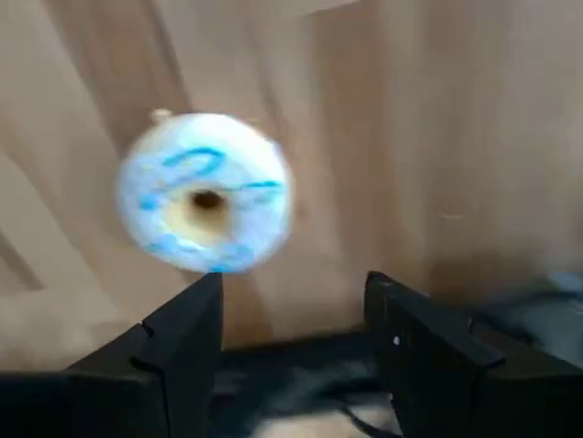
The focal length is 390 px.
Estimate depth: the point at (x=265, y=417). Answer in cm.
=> ~27.3 cm
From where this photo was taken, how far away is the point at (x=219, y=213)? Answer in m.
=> ~0.187 m
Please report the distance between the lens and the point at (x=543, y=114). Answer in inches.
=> ~8.1 in
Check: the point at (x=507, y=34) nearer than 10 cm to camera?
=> no
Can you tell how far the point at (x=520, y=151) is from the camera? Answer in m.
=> ~0.216 m
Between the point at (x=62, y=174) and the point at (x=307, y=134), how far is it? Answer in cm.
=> ~12.8 cm
